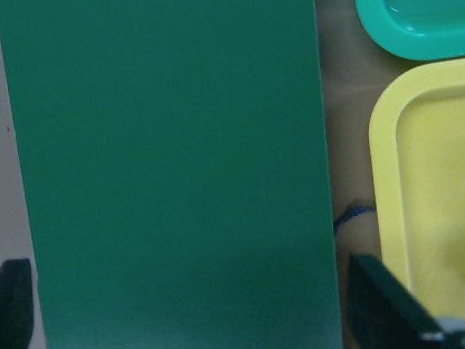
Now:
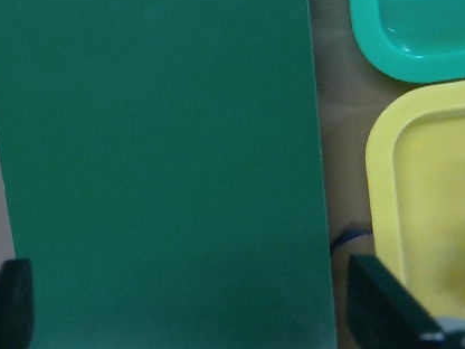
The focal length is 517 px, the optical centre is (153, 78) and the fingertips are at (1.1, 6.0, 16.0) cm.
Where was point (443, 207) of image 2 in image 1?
[445, 186]
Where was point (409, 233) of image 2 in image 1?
[412, 212]
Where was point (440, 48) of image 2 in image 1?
[442, 26]
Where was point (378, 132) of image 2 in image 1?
[380, 111]
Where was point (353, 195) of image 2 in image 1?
[357, 173]
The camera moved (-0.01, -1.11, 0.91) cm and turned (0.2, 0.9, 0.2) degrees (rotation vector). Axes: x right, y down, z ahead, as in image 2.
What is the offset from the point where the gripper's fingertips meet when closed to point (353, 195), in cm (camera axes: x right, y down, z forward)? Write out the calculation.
In image 1: (357, 173)
Lens distortion: small
Corrected for the turn = (357, 173) rotated by (-0.2, -0.9, -0.2) degrees = (348, 174)
Parallax in y = 174 − 195 = -21 px
Pixels from centre = 174 − 78 = 96 px
Depth = (focal length × move down − pixels from centre × move ahead) ÷ parallax = (517 × (-1.11) − 96 × 0.91) ÷ (-21) = (-573.87 − 87.36) ÷ (-21) = -661.23 ÷ (-21) = 31.5 cm
Right of the camera = (x − centre x) × depth ÷ focal length = (353 − 153) × 31.5 ÷ 517 = 12.2 cm
Down from the camera = (y − centre y) × depth ÷ focal length = (195 − 78) × 31.5 ÷ 517 = 7.1 cm
From the fingertips = (right, down, depth) − fingertips = (12.2, 7.1, 31.5) − (1.1, 6.0, 16.0) = (11.1, 1.1, 15.5) cm
If I closed now, would that point be between the fingertips? no
